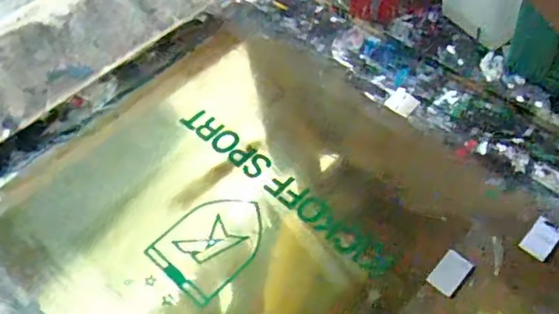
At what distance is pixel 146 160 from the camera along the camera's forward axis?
77.8cm

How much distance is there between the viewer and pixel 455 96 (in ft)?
2.182

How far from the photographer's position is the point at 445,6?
690mm

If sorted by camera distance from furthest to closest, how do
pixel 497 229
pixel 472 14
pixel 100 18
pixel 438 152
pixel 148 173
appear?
pixel 148 173
pixel 472 14
pixel 438 152
pixel 497 229
pixel 100 18

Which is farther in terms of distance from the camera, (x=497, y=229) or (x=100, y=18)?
(x=497, y=229)

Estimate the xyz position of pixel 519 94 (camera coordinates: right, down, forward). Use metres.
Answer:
(0.273, -0.071, 0.641)

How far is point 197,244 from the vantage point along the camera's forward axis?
2.024 ft

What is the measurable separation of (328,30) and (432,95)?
166 millimetres

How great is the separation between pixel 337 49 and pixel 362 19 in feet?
0.190

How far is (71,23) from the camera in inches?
9.59

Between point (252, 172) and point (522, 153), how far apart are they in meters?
0.293

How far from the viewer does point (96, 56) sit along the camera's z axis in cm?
24.8

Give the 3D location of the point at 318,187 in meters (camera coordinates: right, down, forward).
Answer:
(0.041, 0.032, 0.613)

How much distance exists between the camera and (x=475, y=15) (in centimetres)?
69.5

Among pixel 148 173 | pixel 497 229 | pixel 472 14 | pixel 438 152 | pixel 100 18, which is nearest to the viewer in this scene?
pixel 100 18

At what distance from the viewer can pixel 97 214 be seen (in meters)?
0.739

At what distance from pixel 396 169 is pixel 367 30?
0.214m

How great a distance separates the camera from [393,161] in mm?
625

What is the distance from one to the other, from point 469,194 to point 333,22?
11.69 inches

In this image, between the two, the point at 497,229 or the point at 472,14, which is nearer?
the point at 497,229

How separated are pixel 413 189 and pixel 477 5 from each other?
0.249 m

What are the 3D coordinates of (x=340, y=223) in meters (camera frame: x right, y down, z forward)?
(0.062, 0.067, 0.593)

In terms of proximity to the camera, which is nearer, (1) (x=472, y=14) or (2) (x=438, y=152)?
(2) (x=438, y=152)
